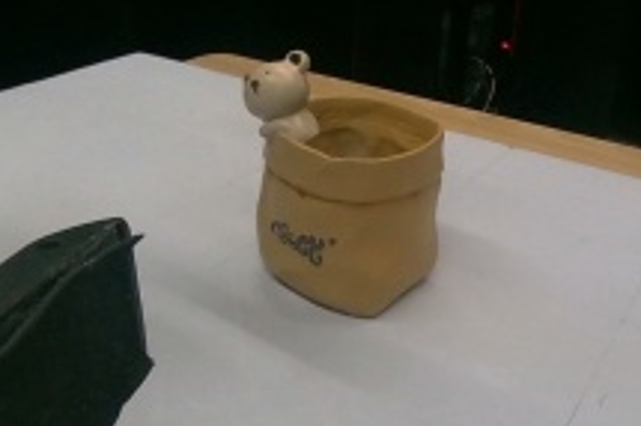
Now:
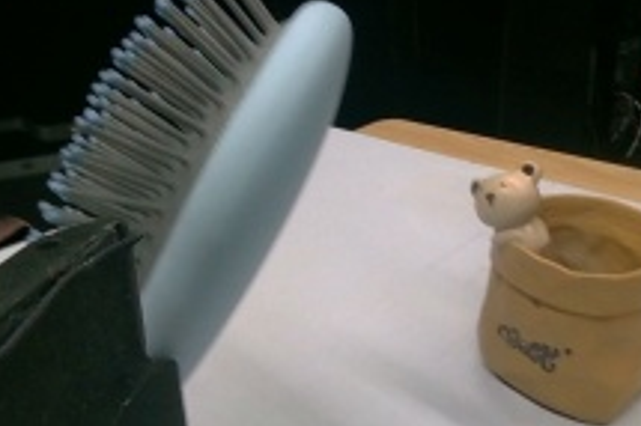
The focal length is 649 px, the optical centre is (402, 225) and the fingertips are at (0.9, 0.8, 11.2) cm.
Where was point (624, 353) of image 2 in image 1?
[385, 242]
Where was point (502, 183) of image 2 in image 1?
[267, 71]
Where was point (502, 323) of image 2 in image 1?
[274, 219]
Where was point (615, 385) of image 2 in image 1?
[378, 275]
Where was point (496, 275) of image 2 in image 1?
[268, 171]
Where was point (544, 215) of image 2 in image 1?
[318, 112]
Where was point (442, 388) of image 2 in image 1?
[217, 290]
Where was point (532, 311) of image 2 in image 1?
[298, 202]
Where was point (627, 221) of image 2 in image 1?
[400, 122]
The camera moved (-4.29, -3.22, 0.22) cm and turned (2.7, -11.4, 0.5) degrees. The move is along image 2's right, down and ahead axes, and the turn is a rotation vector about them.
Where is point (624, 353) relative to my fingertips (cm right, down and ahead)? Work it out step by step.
Same point in image 1: (385, 242)
Lens distortion: small
With the camera's turn undone = (385, 242) rotated by (-2.7, 11.4, -0.5) degrees = (516, 273)
Parallax in x = 516 − 624 = -108 px
Pixels from centre = 516 − 402 = 114 px
Depth = (focal length × move right − pixels from centre × move ahead) / parallax = (649 × (-4.29) − 114 × 0.22) / (-108) = (-2784.21 − 25.08) / (-108) = -2809.29 / (-108) = 26.0 cm
Right of the camera = (x − centre x) × depth / focal length = (624 − 402) × 26.0 / 649 = 8.9 cm
Down from the camera = (y − centre y) × depth / focal length = (353 − 225) × 26.0 / 649 = 5.1 cm
From the fingertips = (right, down, depth) − fingertips = (8.9, 5.1, 26.0) − (0.9, 0.8, 11.2) = (8.0, 4.3, 14.8) cm
Between the fingers? no
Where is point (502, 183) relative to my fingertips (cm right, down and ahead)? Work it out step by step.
Same point in image 1: (267, 71)
Lens distortion: small
With the camera's turn undone = (267, 71) rotated by (-2.7, 11.4, -0.5) degrees = (398, 107)
Parallax in x = 398 − 502 = -104 px
Pixels from centre = 398 − 402 = -4 px
Depth = (focal length × move right − pixels from centre × move ahead) / parallax = (649 × (-4.29) − (-4) × 0.22) / (-104) = (-2784.21 − (-0.88)) / (-104) = -2783.33 / (-104) = 26.8 cm
Right of the camera = (x − centre x) × depth / focal length = (502 − 402) × 26.8 / 649 = 4.1 cm
Down from the camera = (y − centre y) × depth / focal length = (183 − 225) × 26.8 / 649 = -1.7 cm
From the fingertips = (right, down, depth) − fingertips = (4.1, -1.7, 26.8) − (0.9, 0.8, 11.2) = (3.2, -2.5, 15.6) cm
Between the fingers? no
